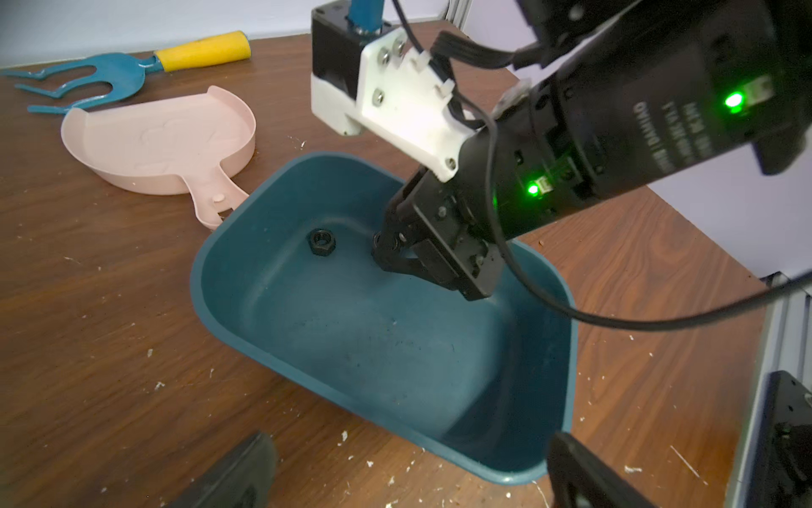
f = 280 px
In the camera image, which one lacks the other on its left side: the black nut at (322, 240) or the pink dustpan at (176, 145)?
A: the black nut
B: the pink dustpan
B: the pink dustpan
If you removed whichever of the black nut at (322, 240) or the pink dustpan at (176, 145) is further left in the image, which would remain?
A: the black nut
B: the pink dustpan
A: the black nut
